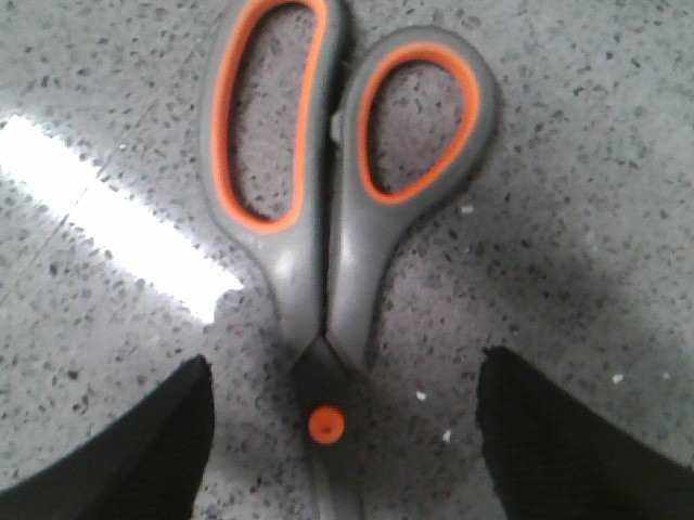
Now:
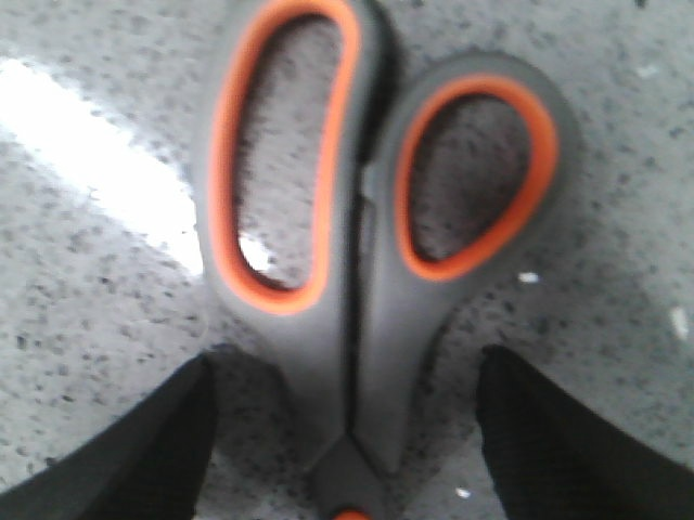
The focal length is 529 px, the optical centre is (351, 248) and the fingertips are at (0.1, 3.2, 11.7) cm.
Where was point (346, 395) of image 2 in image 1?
[320, 304]
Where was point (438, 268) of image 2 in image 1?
[392, 195]
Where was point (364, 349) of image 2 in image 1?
[334, 263]
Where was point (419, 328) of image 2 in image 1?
[377, 243]
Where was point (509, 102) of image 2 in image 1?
[443, 65]
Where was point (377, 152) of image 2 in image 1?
[343, 103]
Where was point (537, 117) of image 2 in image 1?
[466, 75]
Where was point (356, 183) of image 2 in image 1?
[326, 128]
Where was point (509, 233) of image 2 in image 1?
[447, 164]
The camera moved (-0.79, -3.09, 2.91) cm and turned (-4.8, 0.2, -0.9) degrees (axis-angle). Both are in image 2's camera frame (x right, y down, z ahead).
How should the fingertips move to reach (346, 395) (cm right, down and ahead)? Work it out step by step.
Same point in image 1: (320, 304)
Lens distortion: small
Without the rotation = (320, 304) rotated by (4.8, -0.2, 0.9) degrees = (318, 259)
Parallax in y = 259 - 395 = -136 px
Pixels from centre = 259 - 248 = 11 px
Depth = (focal length * move down - pixels from centre * move ahead) / parallax = (529 * (-3.09) - 11 * 2.91) / (-136) = (-1634.61 - 32.01) / (-136) = -1666.62 / (-136) = 12.3 cm
Right of the camera = (x - centre x) * depth / focal length = (346 - 351) * 12.3 / 529 = -0.1 cm
Down from the camera = (y - centre y) * depth / focal length = (395 - 248) * 12.3 / 529 = 3.4 cm
From the fingertips = (right, down, depth) - fingertips = (-0.1, 3.4, 12.3) - (0.1, 3.2, 11.7) = (-0.2, 0.2, 0.6) cm
If I closed now, would that point be between the fingertips? yes
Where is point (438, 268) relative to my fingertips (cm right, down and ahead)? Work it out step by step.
Same point in image 1: (392, 195)
Lens distortion: small
Without the rotation = (392, 195) rotated by (4.8, -0.2, 0.9) degrees = (392, 150)
Parallax in y = 150 - 268 = -118 px
Pixels from centre = 150 - 248 = -98 px
Depth = (focal length * move down - pixels from centre * move ahead) / parallax = (529 * (-3.09) - (-98) * 2.91) / (-118) = (-1634.61 - (-285.18)) / (-118) = -1349.43 / (-118) = 11.4 cm
Right of the camera = (x - centre x) * depth / focal length = (438 - 351) * 11.4 / 529 = 1.9 cm
Down from the camera = (y - centre y) * depth / focal length = (268 - 248) * 11.4 / 529 = 0.4 cm
From the fingertips = (right, down, depth) - fingertips = (1.9, 0.4, 11.4) - (0.1, 3.2, 11.7) = (1.8, -2.8, -0.3) cm
If I closed now, would that point be between the fingertips? no
